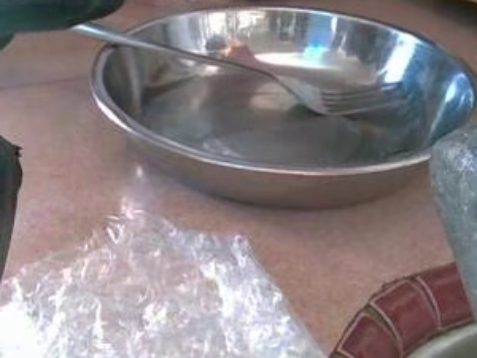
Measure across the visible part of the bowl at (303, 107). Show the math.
Physical size ≈ 14.9 cm
Edge pixels: (94, 94), (475, 119)
Apparent size = √((475 − 94)² + (119 − 94)²) = 382 px
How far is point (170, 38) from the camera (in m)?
0.324
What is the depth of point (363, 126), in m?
0.285
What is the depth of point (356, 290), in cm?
20.6
